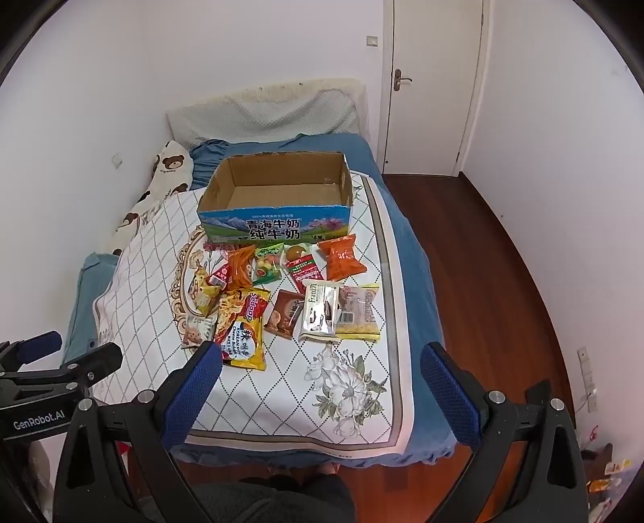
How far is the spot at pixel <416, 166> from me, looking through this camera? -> 2.06 meters
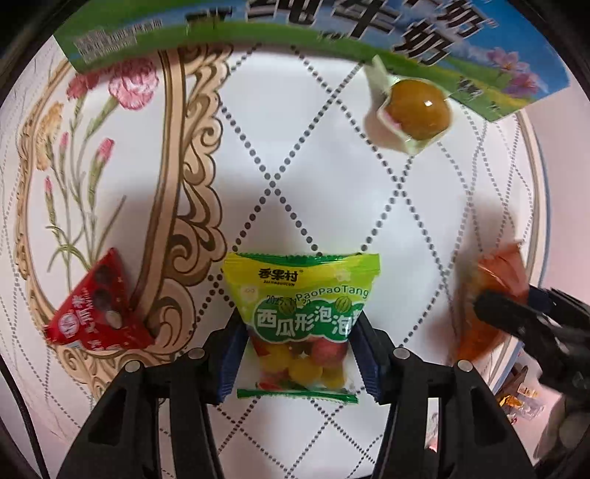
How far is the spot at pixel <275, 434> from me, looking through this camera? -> 0.11 meters
